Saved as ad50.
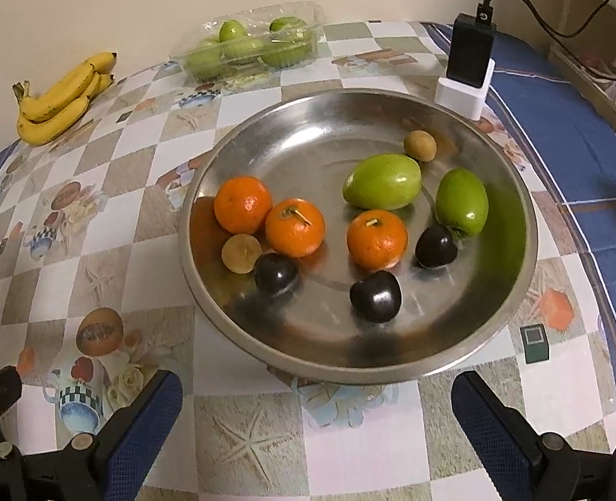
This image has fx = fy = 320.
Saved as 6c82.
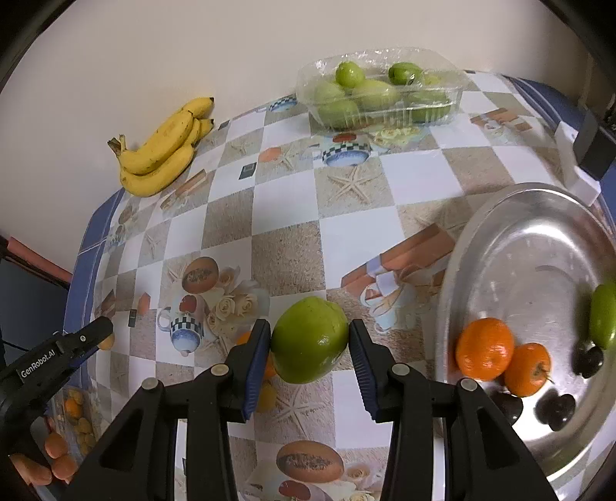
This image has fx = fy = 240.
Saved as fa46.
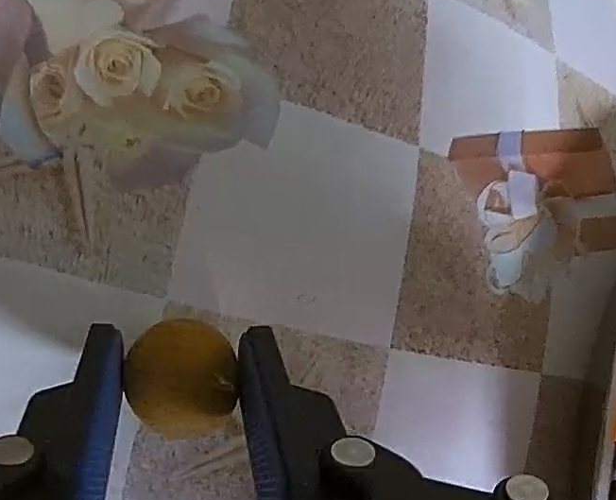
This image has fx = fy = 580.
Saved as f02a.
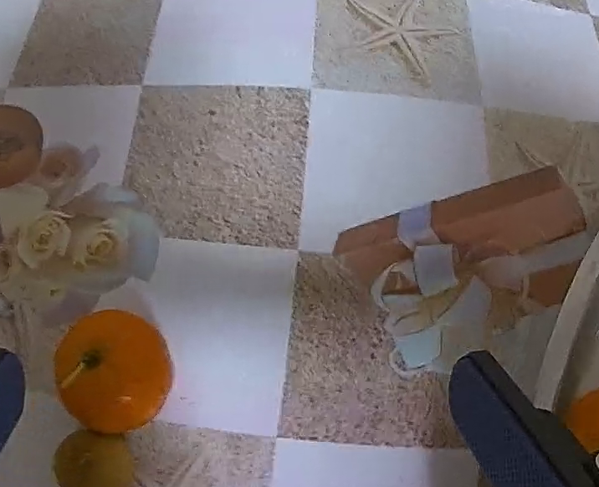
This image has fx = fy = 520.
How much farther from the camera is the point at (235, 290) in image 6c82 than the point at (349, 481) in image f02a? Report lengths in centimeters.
6

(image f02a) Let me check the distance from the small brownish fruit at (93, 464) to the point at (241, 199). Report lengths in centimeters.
10

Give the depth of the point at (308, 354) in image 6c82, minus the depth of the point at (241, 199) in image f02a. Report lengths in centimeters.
-7

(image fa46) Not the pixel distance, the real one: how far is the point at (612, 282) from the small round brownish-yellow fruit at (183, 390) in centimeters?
18

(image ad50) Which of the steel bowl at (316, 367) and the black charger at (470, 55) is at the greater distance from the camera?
black charger

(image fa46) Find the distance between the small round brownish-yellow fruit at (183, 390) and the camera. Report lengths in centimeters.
12

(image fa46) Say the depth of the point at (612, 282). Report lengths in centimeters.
22

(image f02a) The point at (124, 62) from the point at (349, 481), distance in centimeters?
18

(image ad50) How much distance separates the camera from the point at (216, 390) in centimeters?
17

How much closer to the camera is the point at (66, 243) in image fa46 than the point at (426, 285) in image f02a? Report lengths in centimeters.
3

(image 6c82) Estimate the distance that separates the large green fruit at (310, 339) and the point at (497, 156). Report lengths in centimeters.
25

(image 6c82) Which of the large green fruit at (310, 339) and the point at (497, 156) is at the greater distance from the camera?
point at (497, 156)

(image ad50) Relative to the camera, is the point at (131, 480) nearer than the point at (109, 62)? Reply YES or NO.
YES

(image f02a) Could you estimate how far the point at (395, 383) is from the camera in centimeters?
16

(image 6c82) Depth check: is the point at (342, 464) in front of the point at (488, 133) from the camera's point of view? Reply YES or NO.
YES

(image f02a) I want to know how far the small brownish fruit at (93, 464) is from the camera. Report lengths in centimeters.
13

